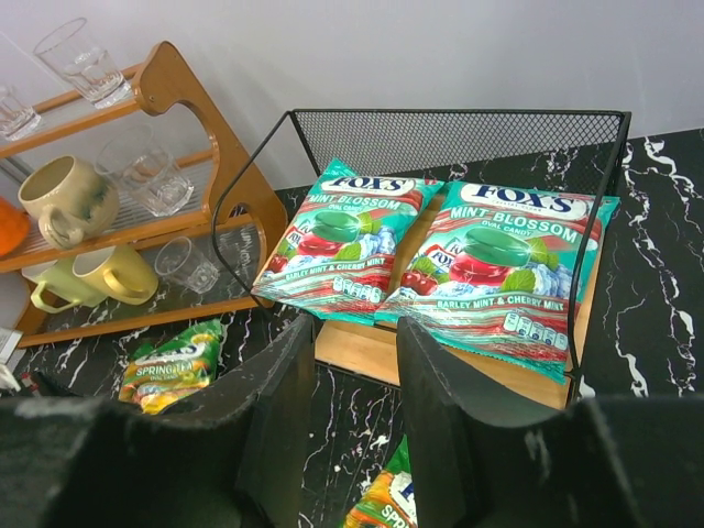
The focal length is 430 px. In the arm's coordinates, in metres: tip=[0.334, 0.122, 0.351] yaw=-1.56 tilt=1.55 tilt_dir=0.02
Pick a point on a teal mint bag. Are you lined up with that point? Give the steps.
Teal mint bag: pixel (331, 266)
Spot straight below the gripper: (472, 506)
Offset right in the picture ≈ -0.063 m
Offset up in the picture ≈ 0.145 m
Picture right, in the arm's axes = (cos(yaw), sin(yaw)) = (cos(-1.56), sin(-1.56)) = (0.011, -1.000)
Picture up, in the arm's axes = (-sin(yaw), cos(yaw)) = (1.000, 0.011)
Move = offset right · picture right + offset up · picture up = -0.063 · (0.011, -1.000) + 0.145 · (1.000, 0.011) = (0.144, 0.065) m
New position = tip + move = (0.334, 0.122) + (0.144, 0.065) = (0.478, 0.187) m
Distance to move = √(0.144² + 0.065²) = 0.158 m
Lined up (within 0.02 m)? 0.158 ≥ 0.02, so no
